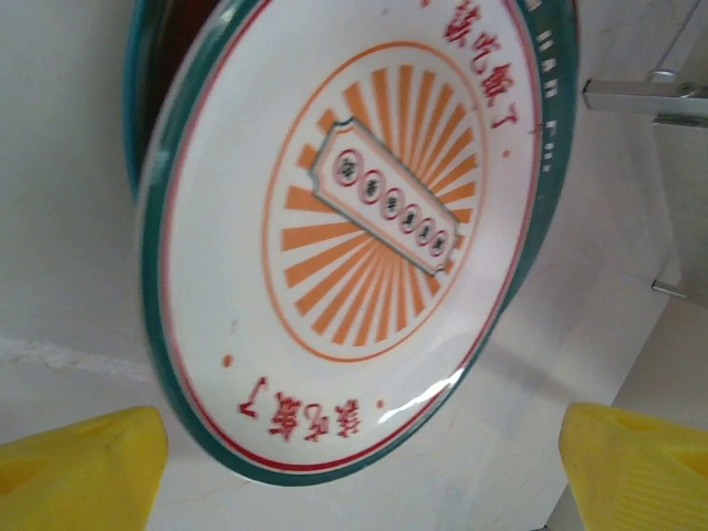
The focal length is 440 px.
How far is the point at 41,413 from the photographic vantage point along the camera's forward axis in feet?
0.450

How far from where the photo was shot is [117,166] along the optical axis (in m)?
0.127

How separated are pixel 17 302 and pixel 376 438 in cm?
12.9

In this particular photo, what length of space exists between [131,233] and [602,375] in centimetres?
58.1

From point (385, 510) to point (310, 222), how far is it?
0.259 m

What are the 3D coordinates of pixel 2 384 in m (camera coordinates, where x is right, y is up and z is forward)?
(-0.104, -0.035, 0.127)

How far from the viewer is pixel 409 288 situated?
175 mm

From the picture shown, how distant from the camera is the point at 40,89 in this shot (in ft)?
0.360

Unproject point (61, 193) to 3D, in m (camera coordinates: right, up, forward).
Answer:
(-0.082, 0.020, 0.120)

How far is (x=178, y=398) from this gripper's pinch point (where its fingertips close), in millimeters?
44

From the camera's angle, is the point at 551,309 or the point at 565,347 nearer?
the point at 551,309

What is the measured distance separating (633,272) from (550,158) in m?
0.355

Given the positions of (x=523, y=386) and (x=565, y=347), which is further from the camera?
(x=565, y=347)

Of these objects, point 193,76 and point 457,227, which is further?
point 457,227

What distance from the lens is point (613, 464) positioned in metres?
0.076

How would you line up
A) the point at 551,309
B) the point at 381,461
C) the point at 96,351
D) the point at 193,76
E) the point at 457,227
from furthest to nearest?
the point at 551,309
the point at 381,461
the point at 457,227
the point at 96,351
the point at 193,76

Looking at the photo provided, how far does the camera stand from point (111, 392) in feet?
0.489

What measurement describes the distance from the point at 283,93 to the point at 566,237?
0.297 meters

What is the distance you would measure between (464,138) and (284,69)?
3.46 inches

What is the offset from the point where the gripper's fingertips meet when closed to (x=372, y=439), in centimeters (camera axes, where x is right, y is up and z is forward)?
(0.5, -3.3, 7.5)

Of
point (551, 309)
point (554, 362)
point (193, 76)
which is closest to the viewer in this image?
point (193, 76)

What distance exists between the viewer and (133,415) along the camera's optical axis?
0.280 ft

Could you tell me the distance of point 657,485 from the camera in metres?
0.065

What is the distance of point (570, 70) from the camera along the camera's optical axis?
0.189 m

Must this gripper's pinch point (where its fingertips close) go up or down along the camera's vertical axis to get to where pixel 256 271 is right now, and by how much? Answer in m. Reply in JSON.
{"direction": "up", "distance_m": 0.033}

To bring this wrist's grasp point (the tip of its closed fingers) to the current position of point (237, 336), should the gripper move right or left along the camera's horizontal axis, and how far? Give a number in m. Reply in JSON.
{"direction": "left", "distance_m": 0.033}

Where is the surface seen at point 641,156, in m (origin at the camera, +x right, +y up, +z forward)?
(0.252, 0.095, 0.379)
